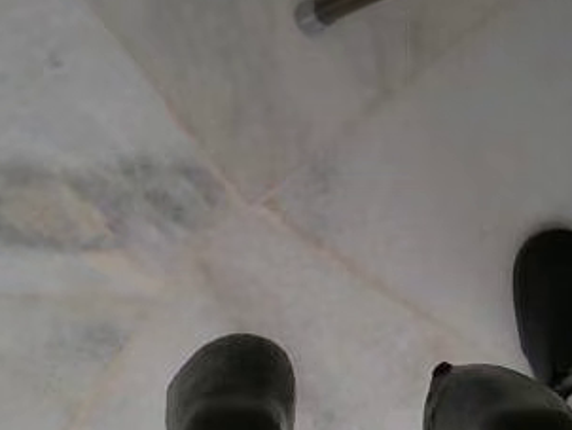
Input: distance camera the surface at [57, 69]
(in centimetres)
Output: 70
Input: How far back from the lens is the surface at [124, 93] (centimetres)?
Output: 69
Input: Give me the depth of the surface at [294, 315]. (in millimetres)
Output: 659
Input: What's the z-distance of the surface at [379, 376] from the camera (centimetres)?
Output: 64
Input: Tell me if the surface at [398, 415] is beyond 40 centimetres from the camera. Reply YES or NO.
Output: YES.
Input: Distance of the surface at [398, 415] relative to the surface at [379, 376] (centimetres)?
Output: 4
